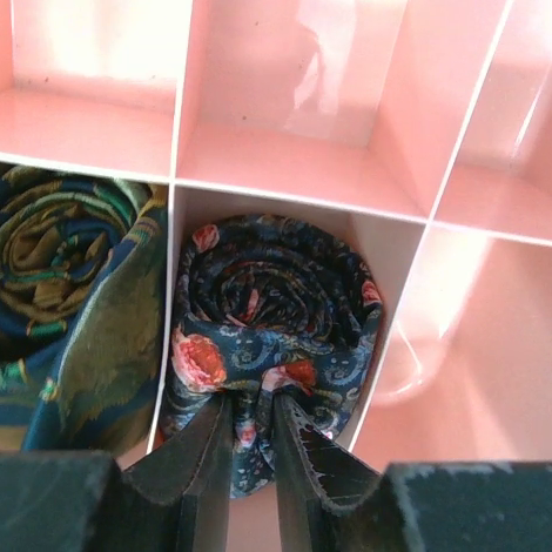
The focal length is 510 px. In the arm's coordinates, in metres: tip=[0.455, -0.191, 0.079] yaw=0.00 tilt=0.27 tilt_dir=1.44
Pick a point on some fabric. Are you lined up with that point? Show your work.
Fabric: at (277, 305)
Spot straight below the gripper: (246, 296)
Error right in the picture ~ 0.007 m
Error up in the picture ~ 0.027 m
Picture right, in the arm's axes = (cos(yaw), sin(yaw)) = (cos(0.00), sin(0.00)) = (1.000, 0.000)
Picture up, in the arm's axes = (-sin(yaw), cos(yaw)) = (0.000, 1.000)
Move = error right * picture right + error up * picture up = 0.007 * (1.000, 0.000) + 0.027 * (0.000, 1.000) = (0.007, 0.027) m
Target = tip + move = (0.455, -0.191) + (0.007, 0.027) = (0.462, -0.164) m
Length of the move = sqrt(0.007**2 + 0.027**2) = 0.028 m
Lined up (within 0.02 m)? 0.028 >= 0.02, so no
